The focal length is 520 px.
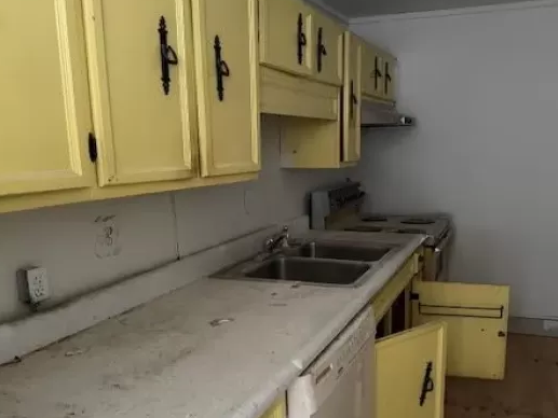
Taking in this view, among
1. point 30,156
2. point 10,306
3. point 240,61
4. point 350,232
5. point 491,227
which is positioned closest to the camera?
point 30,156

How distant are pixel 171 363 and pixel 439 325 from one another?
1262mm

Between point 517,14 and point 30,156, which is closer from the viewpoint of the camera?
point 30,156

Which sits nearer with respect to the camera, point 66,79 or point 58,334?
point 66,79

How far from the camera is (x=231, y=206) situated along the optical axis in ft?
7.63

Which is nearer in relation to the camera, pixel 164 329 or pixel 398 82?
pixel 164 329

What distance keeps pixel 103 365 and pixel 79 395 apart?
0.15 m

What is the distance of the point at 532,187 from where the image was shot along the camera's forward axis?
360cm

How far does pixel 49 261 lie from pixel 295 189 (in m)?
1.75

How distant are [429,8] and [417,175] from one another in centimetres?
116

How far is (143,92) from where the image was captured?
1.26m

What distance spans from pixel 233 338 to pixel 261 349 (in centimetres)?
11

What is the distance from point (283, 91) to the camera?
199cm

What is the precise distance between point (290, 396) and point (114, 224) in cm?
80

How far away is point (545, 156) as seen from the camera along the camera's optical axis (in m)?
3.54

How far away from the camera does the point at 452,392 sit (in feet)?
9.30

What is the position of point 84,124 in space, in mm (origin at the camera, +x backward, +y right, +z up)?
(-1094, -406, 177)

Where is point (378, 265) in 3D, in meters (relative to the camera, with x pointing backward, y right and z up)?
(-2.15, 0.41, -0.24)

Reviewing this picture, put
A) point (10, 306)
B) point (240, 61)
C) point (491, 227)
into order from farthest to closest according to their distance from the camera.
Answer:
1. point (491, 227)
2. point (240, 61)
3. point (10, 306)

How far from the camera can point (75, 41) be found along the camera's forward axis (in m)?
1.06

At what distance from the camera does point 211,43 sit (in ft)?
4.90

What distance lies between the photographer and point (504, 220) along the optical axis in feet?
12.1

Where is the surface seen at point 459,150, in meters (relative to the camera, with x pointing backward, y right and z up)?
(-3.74, 1.30, 0.42)
